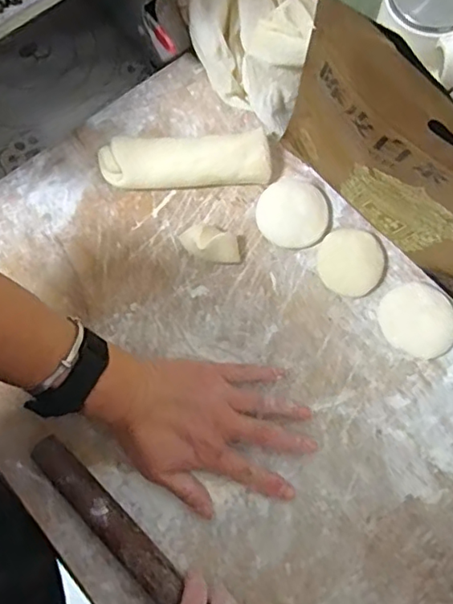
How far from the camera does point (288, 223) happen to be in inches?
20.25

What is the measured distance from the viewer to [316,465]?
0.465 metres

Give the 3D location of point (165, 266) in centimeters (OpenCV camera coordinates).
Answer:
(-5.7, -3.4, 52.0)

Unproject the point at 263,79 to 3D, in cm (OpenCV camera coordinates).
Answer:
(3.6, -21.6, 52.4)

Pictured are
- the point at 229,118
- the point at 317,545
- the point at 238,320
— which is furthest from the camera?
the point at 229,118

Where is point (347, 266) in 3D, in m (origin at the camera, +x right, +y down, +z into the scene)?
(0.111, -0.033, 0.501)

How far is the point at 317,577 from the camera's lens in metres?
0.447

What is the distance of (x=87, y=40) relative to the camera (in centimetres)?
62.4

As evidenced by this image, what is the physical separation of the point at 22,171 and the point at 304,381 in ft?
1.108

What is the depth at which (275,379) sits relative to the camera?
483 mm

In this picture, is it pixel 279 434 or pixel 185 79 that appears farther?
pixel 185 79

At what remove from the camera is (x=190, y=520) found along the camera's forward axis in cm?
46.3

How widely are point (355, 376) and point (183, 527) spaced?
0.619 feet

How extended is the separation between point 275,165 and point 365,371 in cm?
21.7

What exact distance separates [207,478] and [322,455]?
0.097 meters

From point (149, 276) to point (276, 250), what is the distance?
12.1 centimetres

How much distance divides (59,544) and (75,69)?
48.5 cm

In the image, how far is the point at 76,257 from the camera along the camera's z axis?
1.726 feet

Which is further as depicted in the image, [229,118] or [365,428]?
[229,118]

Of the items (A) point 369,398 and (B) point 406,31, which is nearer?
(B) point 406,31

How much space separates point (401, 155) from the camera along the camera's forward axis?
0.346m

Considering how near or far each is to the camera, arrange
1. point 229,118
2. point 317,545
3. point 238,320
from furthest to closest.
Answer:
point 229,118 → point 238,320 → point 317,545

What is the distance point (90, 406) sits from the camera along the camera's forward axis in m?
0.421
